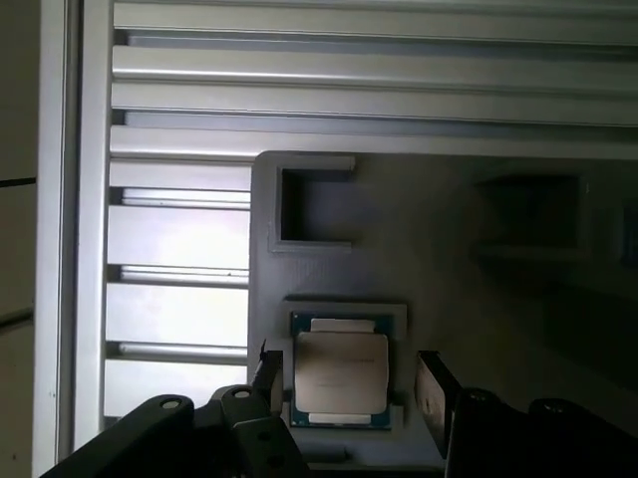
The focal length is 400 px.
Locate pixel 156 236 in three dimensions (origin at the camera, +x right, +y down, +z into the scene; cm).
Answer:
(-8.3, -0.4, 19.9)

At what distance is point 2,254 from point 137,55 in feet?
3.751

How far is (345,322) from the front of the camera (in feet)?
0.590

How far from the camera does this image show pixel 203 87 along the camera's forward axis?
196 mm

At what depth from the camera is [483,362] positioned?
193 millimetres

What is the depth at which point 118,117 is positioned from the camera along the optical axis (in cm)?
19.9

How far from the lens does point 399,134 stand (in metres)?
0.195

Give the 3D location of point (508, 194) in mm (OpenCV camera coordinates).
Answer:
(91, -24, 190)

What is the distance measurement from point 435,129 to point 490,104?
0.030m

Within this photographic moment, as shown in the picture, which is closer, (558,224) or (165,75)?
(558,224)

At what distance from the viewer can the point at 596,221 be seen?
0.622 ft

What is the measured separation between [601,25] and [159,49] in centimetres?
22.0

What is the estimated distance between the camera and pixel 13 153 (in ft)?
3.357

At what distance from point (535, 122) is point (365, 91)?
0.086 meters

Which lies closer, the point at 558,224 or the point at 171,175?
the point at 558,224

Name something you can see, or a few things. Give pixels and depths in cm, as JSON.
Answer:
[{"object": "cpu", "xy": [339, 373], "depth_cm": 17.8}, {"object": "grey fixture plate", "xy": [449, 280], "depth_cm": 19.1}]

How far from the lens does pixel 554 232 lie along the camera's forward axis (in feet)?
0.557
